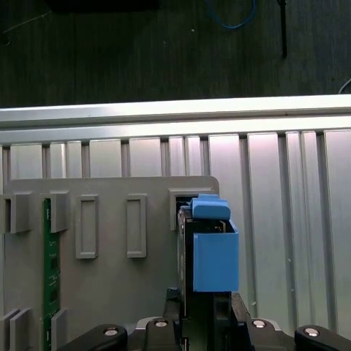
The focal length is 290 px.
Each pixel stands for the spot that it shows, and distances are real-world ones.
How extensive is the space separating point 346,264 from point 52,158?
1.031 ft

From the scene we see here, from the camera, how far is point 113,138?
0.29 metres

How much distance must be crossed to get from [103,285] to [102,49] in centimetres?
107.1

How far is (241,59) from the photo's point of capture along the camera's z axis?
1.14m

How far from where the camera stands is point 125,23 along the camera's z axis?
1147 millimetres

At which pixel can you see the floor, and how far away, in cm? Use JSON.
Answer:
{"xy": [135, 51], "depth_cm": 113.9}

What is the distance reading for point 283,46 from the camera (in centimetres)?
114.1

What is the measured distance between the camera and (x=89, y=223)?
0.27m

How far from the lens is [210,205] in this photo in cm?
12.6

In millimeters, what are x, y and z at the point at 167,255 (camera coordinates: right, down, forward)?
(-7, 77, 276)

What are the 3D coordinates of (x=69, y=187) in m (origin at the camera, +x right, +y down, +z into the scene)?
(-0.102, 0.012, 0.283)

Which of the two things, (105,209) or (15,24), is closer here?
(105,209)

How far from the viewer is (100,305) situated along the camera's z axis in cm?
27.7

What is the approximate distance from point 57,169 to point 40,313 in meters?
0.14

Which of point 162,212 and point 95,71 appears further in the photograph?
point 95,71

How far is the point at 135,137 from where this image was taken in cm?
29.4

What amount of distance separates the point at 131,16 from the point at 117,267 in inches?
44.67

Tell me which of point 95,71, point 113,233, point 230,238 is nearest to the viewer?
point 230,238
